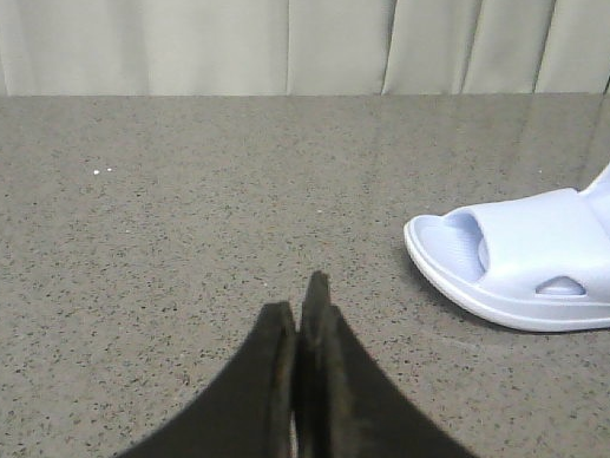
Q: Tell me if pixel x=1, y=328 is beyond 16 centimetres from the camera. Reply YES or NO.
A: YES
Q: Which is the more distant of pixel x=179, y=394 and pixel x=175, y=106?
A: pixel x=175, y=106
Q: Given 100 centimetres, is pixel x=89, y=138 nearer the camera than that? Reply YES or NO.
A: YES
Q: Which of pixel x=233, y=108 and pixel x=183, y=328 is at the front, depth-wise?
A: pixel x=183, y=328
Q: So how far away from us is pixel x=202, y=133 in this picture? [centimeters] Round it.
A: 60
Q: If you stretched a string from pixel x=179, y=394 straight to pixel x=233, y=108, how long would it be? [centimeters] Round it.
A: 41
Q: What is the Euclidean distance between pixel x=183, y=328 and pixel x=1, y=328? [centimeters] Round it.
A: 11
